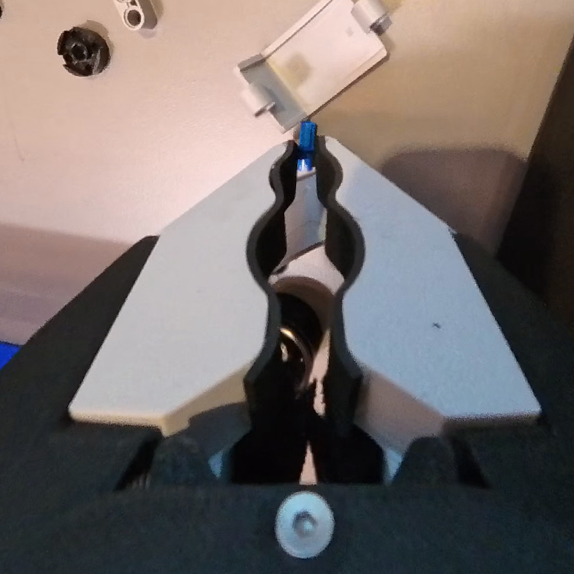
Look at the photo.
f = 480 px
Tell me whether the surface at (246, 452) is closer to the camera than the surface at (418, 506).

no

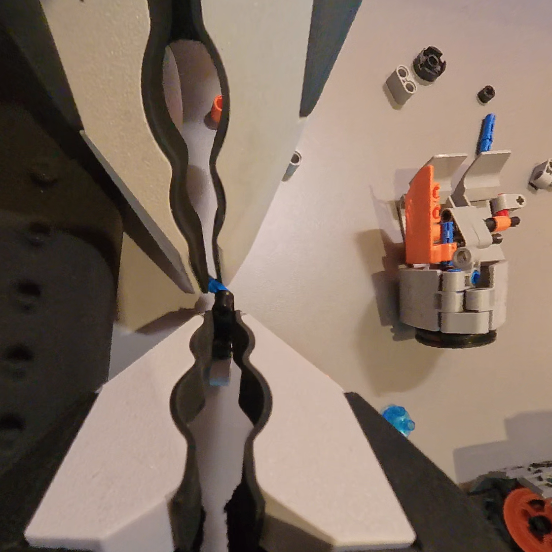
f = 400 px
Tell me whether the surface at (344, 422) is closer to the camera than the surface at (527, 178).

yes

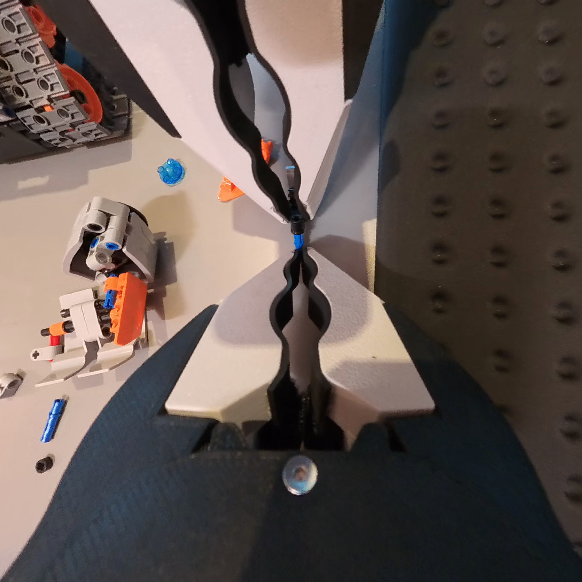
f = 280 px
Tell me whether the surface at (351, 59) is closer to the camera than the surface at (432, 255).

yes

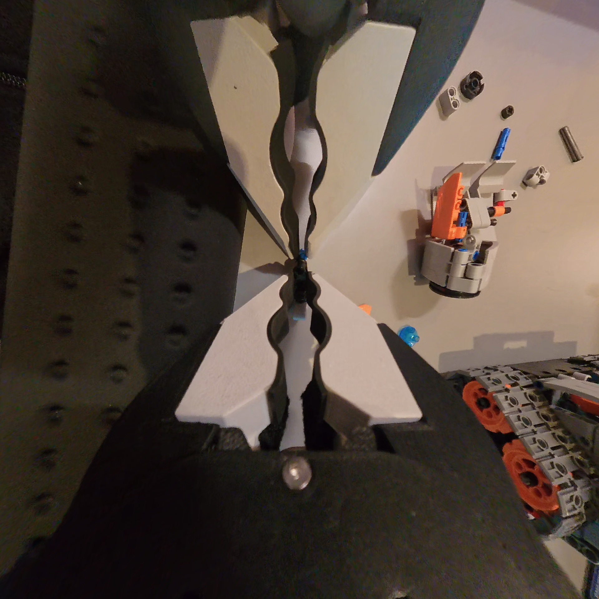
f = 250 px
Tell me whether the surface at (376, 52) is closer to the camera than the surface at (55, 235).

yes

